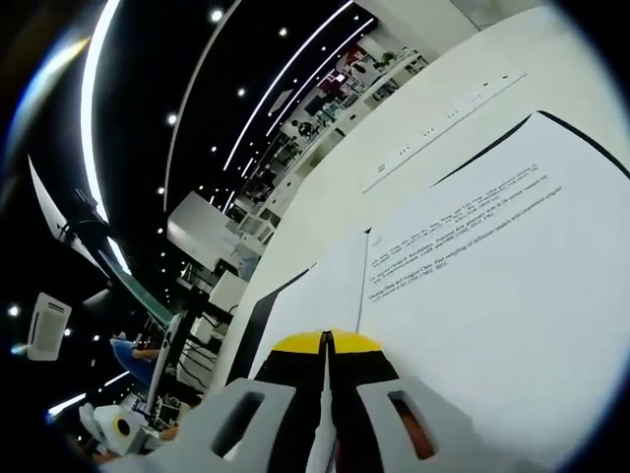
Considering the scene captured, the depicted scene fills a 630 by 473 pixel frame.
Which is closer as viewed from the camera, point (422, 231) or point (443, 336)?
point (443, 336)

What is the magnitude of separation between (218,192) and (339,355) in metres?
6.07

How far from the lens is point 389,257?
15.5 cm

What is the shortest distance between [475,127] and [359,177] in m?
0.23

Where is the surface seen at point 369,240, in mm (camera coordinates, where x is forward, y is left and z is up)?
(197, -45, 0)

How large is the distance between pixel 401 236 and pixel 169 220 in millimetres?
4895

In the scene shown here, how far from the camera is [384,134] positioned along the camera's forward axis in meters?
0.40

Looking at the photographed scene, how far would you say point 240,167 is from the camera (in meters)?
5.18

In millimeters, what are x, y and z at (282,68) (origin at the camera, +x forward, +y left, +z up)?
(3596, 958, 4077)

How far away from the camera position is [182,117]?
2.15 meters

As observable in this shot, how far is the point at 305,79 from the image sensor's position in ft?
15.59

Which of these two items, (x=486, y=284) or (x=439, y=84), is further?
(x=439, y=84)

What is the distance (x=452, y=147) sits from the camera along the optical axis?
0.17 meters

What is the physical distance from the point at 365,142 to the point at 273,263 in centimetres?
38.7

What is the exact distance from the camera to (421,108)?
309 millimetres

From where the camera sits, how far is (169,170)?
301.2cm

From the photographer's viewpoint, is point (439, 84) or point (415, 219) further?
point (439, 84)

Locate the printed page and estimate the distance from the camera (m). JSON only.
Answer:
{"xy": [492, 267], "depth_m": 0.078}
